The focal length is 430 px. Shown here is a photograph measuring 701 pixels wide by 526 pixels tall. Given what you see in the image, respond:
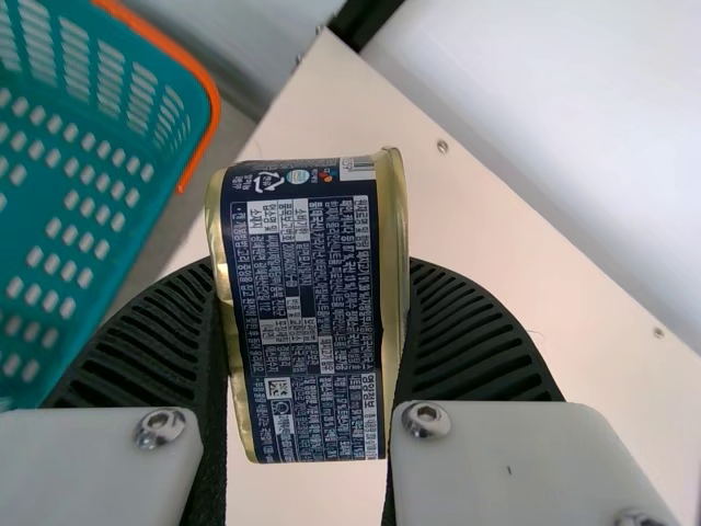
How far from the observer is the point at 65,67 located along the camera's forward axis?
0.450 metres

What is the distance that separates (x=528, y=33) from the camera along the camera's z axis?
39.0 centimetres

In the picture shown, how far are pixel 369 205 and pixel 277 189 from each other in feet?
0.075

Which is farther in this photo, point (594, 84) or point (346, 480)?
point (594, 84)

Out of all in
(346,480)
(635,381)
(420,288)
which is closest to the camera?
(420,288)

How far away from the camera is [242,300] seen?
4.34 inches

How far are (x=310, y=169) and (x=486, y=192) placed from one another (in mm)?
430

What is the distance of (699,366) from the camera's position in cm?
67.6

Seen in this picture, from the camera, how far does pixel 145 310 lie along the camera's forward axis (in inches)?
4.04

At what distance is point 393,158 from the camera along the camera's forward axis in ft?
0.351

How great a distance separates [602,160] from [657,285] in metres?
0.280

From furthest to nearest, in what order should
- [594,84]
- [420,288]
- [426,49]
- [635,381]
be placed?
[635,381]
[426,49]
[594,84]
[420,288]

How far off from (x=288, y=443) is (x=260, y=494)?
25.5 centimetres

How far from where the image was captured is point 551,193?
0.565 m

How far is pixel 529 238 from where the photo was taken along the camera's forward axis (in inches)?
20.62

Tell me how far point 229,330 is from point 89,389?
0.123 ft

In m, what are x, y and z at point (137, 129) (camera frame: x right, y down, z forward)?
(-0.258, -0.153, 0.514)

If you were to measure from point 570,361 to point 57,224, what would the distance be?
0.635 meters

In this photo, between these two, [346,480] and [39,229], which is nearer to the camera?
[346,480]

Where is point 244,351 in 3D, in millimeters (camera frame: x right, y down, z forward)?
(-28, 25, 114)

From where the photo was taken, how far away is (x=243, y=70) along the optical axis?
0.600 meters

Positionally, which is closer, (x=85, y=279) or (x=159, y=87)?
(x=159, y=87)

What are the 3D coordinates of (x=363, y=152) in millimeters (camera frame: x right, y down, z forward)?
(12, -102, 422)
